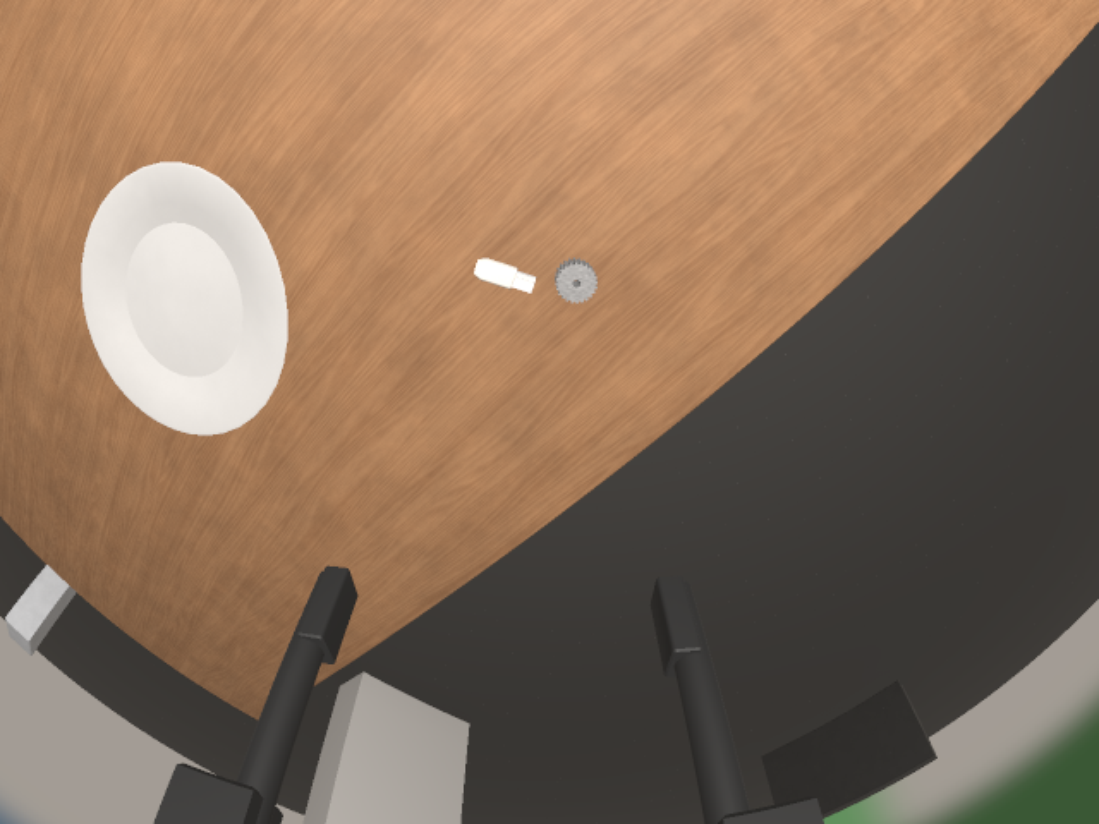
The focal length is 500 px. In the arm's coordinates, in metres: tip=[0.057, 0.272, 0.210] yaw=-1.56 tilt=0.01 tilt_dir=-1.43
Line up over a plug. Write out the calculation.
Plug: at (503, 275)
Where the gripper would land: (527, 301)
Offset right in the picture ≈ -0.016 m
Offset up in the picture ≈ 0.023 m
Picture right, in the arm's axes = (cos(yaw), sin(yaw)) = (cos(-1.56), sin(-1.56)) = (0.011, -1.000)
Picture up, in the arm's axes = (-sin(yaw), cos(yaw)) = (1.000, 0.011)
Move = offset right × picture right + offset up × picture up = -0.016 × (0.011, -1.000) + 0.023 × (1.000, 0.011) = (0.023, 0.016) m
Target = tip + move = (0.057, 0.272) + (0.023, 0.016) = (0.080, 0.288) m
Distance to move = √(0.023² + 0.016²) = 0.028 m
Lined up before moving (within 0.02 m)? 0.028 ≥ 0.02, so no
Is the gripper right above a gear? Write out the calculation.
Gear: at (576, 287)
Where the gripper would land: (527, 301)
Offset right in the picture ≈ 0.035 m
Offset up in the picture ≈ 0.018 m
Picture right, in the arm's axes = (cos(yaw), sin(yaw)) = (cos(-1.56), sin(-1.56)) = (0.011, -1.000)
Picture up, in the arm's axes = (-sin(yaw), cos(yaw)) = (1.000, 0.011)
Move = offset right × picture right + offset up × picture up = 0.035 × (0.011, -1.000) + 0.018 × (1.000, 0.011) = (0.018, -0.035) m
Target = tip + move = (0.057, 0.272) + (0.018, -0.035) = (0.075, 0.237) m
Distance to move = √(0.018² + (-0.035)²) = 0.039 m
Lined up (within 0.02 m)? 0.039 ≥ 0.02, so no
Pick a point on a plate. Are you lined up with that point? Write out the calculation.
Plate: at (184, 299)
Where the gripper would land: (527, 301)
Offset right in the picture ≈ -0.304 m
Offset up in the picture ≈ 0.017 m
Picture right, in the arm's axes = (cos(yaw), sin(yaw)) = (cos(-1.56), sin(-1.56)) = (0.011, -1.000)
Picture up, in the arm's axes = (-sin(yaw), cos(yaw)) = (1.000, 0.011)
Move = offset right × picture right + offset up × picture up = -0.304 × (0.011, -1.000) + 0.017 × (1.000, 0.011) = (0.014, 0.304) m
Target = tip + move = (0.057, 0.272) + (0.014, 0.304) = (0.071, 0.576) m
Distance to move = √(0.014² + 0.304²) = 0.304 m
Lined up (within 0.02 m)? 0.304 ≥ 0.02, so no
